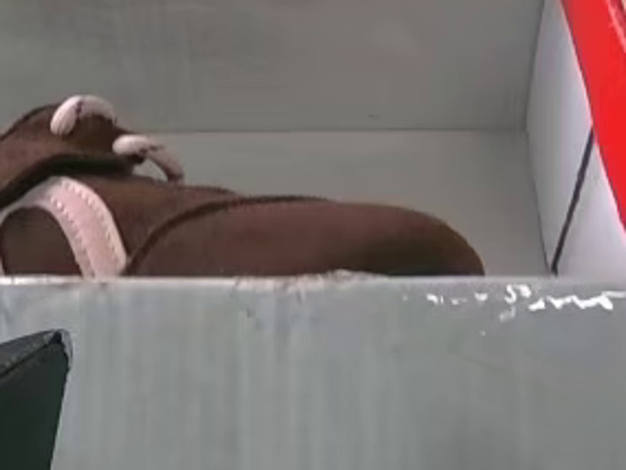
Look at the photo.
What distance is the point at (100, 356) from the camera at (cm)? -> Estimated at 12.8 cm.
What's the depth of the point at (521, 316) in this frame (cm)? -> The depth is 12.7 cm.
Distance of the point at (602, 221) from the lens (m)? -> The point at (602, 221) sits about 0.186 m away.
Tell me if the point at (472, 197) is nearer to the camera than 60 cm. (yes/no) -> yes
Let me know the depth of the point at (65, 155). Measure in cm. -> It's roughly 17.7 cm from the lens.
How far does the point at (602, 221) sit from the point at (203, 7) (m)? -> 0.122 m or so.
